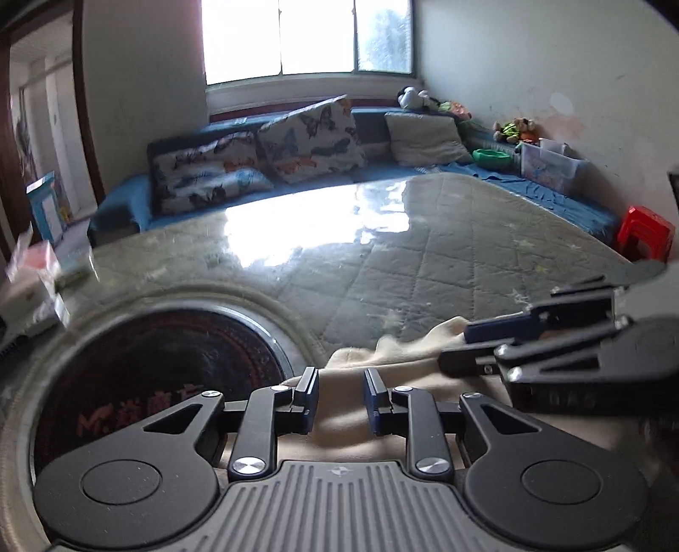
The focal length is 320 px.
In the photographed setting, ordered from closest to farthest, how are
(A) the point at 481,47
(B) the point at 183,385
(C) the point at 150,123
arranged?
(B) the point at 183,385 < (C) the point at 150,123 < (A) the point at 481,47

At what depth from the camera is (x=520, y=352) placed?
12.6 cm

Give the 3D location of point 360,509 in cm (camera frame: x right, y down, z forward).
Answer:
(0.4, 4.0, 5.1)

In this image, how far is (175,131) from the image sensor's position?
153.3cm

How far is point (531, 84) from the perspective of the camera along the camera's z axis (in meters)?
1.545

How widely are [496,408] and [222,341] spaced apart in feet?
0.676

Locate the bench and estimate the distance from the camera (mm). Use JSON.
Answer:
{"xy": [445, 263], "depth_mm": 311}

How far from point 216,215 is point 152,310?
0.221 m

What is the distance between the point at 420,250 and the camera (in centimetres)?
33.2

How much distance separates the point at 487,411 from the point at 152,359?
0.238 m

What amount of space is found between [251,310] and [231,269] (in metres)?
0.076

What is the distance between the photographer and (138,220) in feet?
3.435

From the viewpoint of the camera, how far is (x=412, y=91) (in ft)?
6.430

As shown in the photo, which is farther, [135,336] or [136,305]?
[136,305]

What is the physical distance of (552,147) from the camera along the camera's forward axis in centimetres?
145.4

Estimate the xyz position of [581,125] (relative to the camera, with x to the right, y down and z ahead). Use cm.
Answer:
(154.0, -111.9, 134.8)

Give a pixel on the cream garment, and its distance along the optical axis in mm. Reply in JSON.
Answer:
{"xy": [399, 352], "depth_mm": 186}

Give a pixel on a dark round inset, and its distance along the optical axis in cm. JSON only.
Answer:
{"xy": [161, 382], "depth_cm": 20.1}

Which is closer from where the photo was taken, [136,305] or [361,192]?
[136,305]

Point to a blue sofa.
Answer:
(381, 173)

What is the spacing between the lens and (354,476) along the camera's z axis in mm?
61
